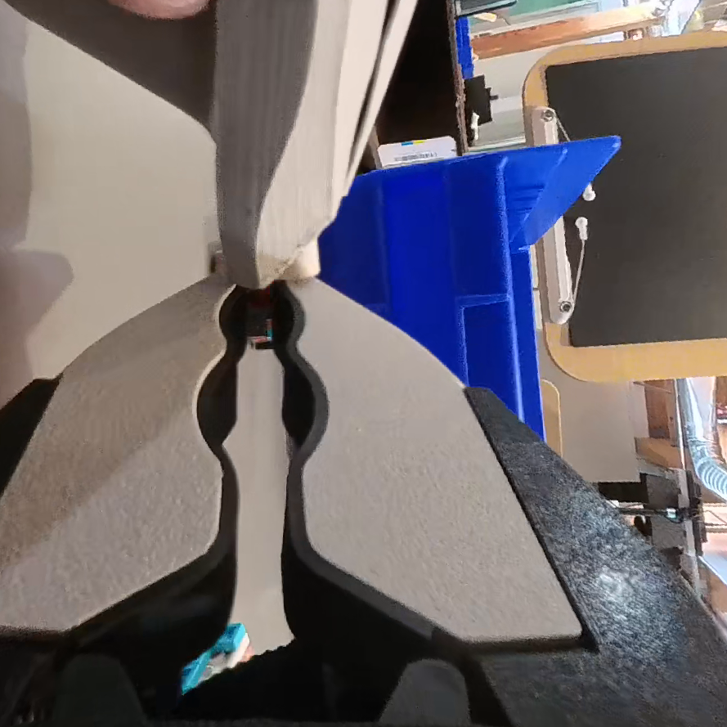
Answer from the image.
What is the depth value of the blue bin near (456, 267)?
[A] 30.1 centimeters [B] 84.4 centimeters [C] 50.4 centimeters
[A] 30.1 centimeters
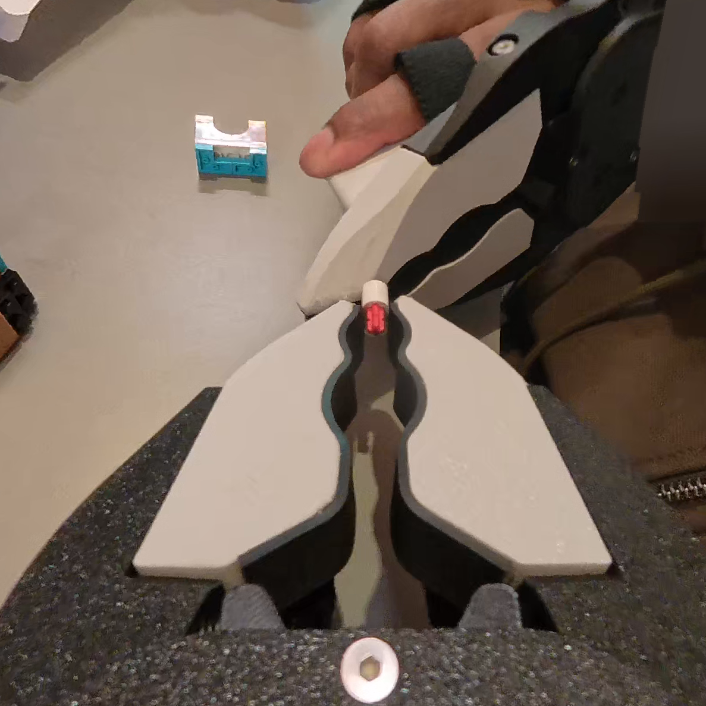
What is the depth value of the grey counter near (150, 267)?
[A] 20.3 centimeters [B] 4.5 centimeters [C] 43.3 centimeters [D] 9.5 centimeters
[A] 20.3 centimeters
